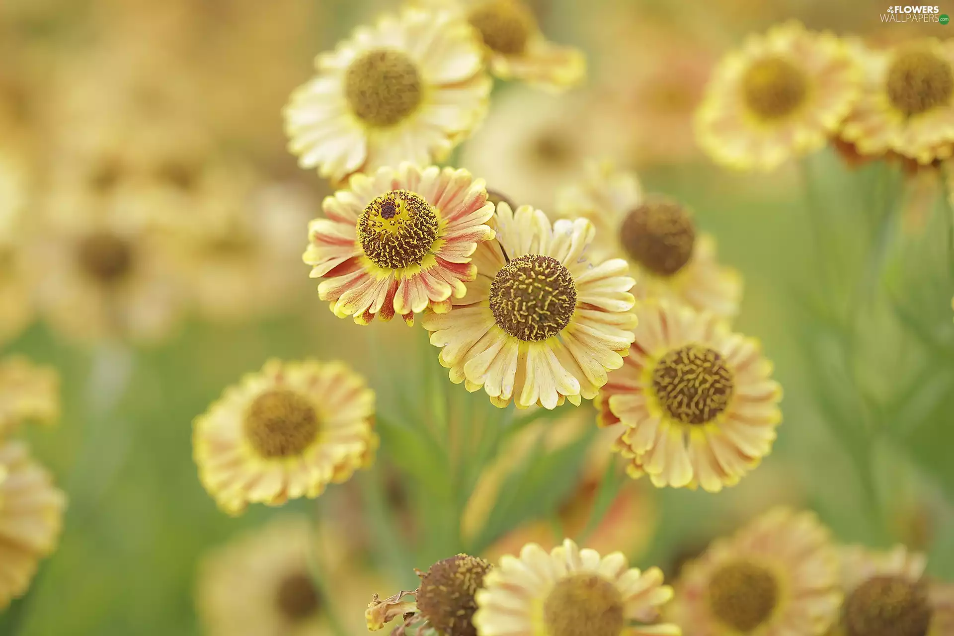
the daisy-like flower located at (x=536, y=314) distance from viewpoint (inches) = 10.8
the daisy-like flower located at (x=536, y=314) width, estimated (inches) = 1.7
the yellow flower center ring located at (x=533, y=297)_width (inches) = 0.8
